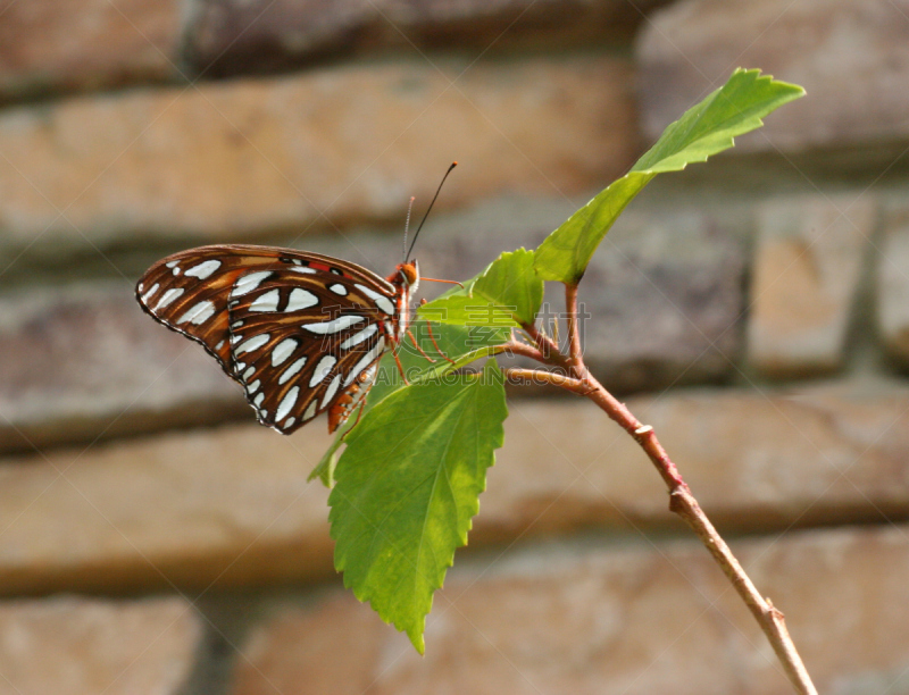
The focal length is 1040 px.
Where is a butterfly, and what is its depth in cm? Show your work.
Location: (284, 324)
Edge pixels: (136, 285), (395, 353)
Size in the image = √((395 - 136)² + (353 - 285)²) = 268 px
Real size ≈ 4.1 cm
Depth = focal length × real size / size in the image = 1040 × 4.1 / 268 = 15.9 cm
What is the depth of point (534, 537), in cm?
18.5
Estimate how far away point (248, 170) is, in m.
0.201
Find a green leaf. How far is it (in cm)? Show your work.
Location: (415, 492)
Edge pixels: (372, 603), (490, 360)
Size in the image = √((490 - 372)² + (603 - 360)²) = 270 px
Real size ≈ 3.1 cm
Depth = focal length × real size / size in the image = 1040 × 3.1 / 270 = 11.9 cm
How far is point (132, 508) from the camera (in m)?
0.192
